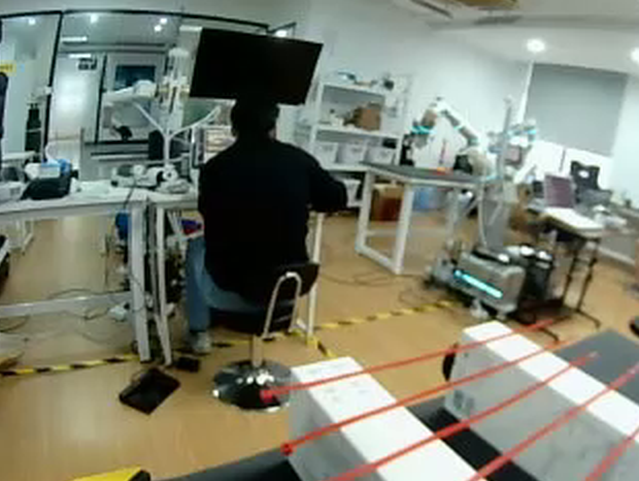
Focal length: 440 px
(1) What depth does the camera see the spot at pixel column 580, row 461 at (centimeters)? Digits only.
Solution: 32.2
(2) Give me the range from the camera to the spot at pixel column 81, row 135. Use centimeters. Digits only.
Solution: 462.8
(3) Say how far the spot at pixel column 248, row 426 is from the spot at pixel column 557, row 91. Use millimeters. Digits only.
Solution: 5665
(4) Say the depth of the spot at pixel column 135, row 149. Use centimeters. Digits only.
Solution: 312.4
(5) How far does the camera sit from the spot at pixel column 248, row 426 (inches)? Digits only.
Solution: 59.8
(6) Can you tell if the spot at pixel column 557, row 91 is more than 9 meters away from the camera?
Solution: No
